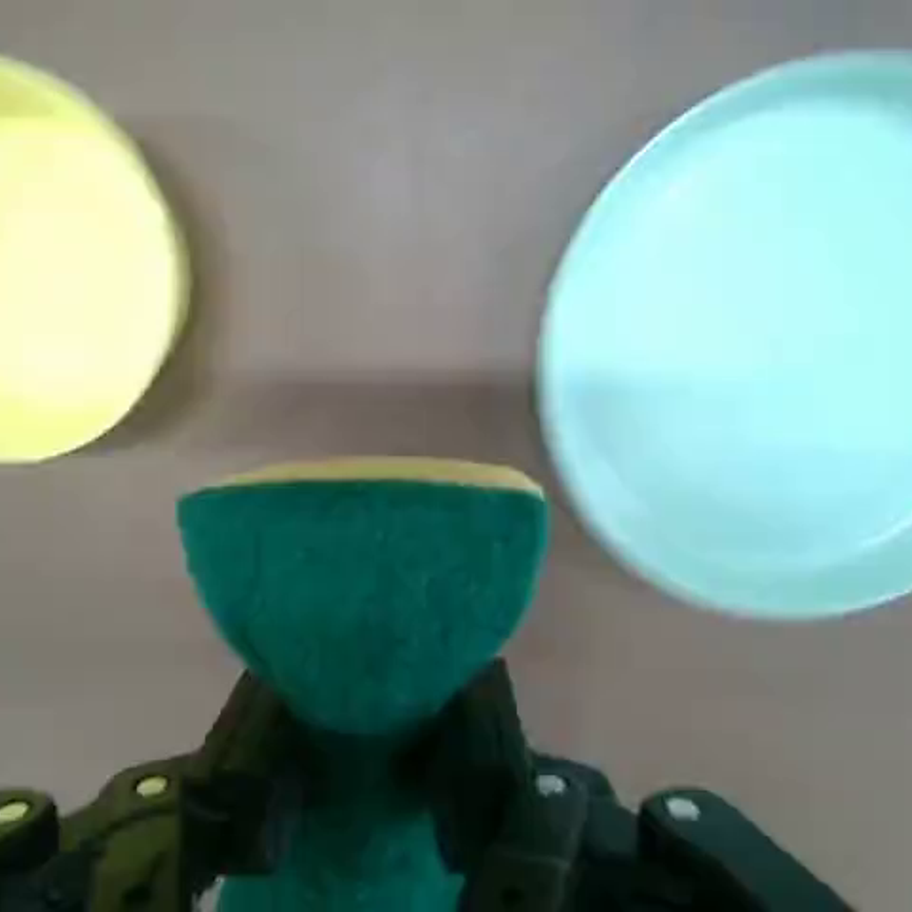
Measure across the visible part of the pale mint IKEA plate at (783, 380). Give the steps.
True size ≈ 18.4 cm
Opposite edges: (781, 65), (781, 618)
Size in the image = 618 - 65 = 553 px
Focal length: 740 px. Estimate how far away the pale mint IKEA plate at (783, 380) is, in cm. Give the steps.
Depth = focal length · true size / size in the image = 740 · 18.4 / 553 = 24.6 cm
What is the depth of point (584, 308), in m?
0.249
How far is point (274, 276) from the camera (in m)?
0.261
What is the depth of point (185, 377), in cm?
27.1
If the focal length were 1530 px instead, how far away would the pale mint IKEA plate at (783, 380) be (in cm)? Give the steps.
Depth = focal length · true size / size in the image = 1530 · 18.4 / 553 = 50.9 cm
